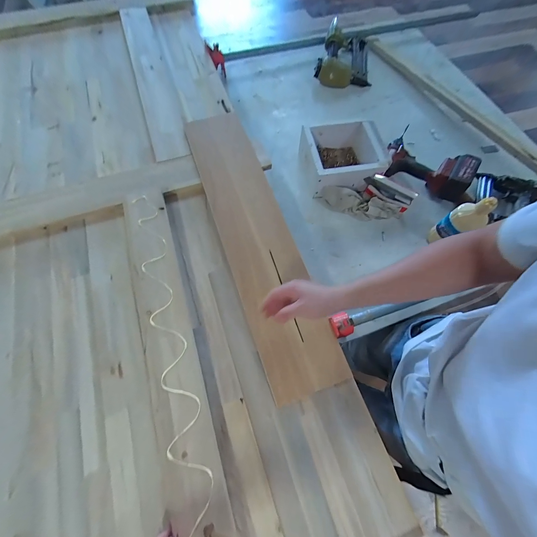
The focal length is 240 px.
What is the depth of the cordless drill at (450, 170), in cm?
70.0
